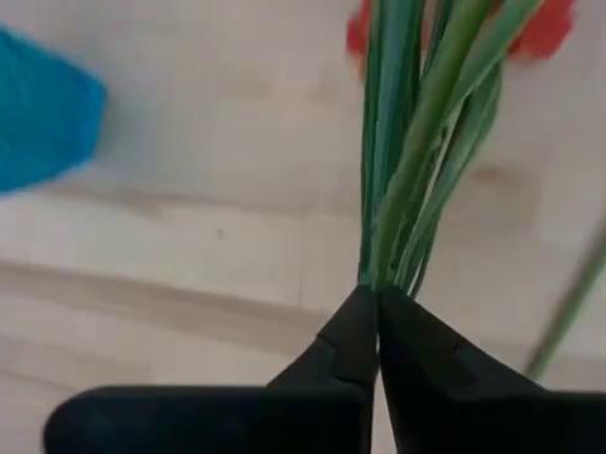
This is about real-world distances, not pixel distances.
distance from point (304, 203) to point (513, 294): 4.0 inches
point (139, 269)–point (578, 121) distance: 8.5 inches
viewer distance to point (192, 314): 8.4 inches
distance camera to point (139, 269): 8.6 inches
point (164, 222) range from camera: 8.3 inches
